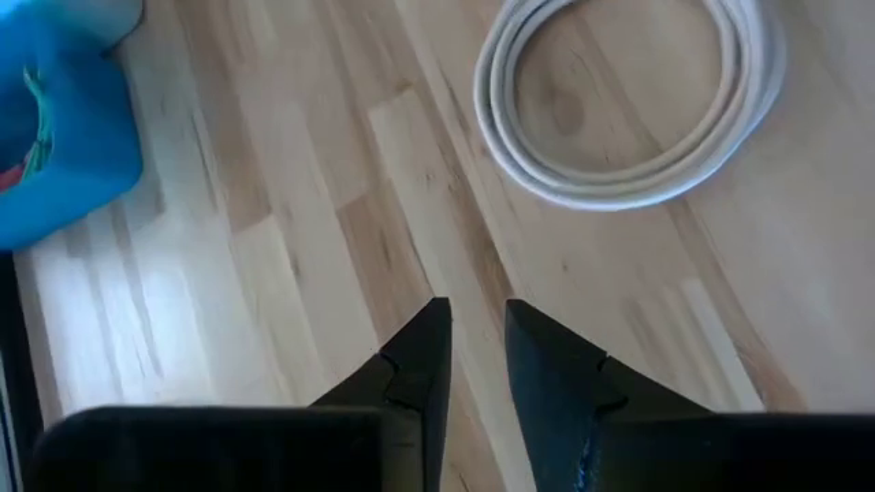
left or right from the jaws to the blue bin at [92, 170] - left
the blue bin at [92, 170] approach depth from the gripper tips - 9 inches
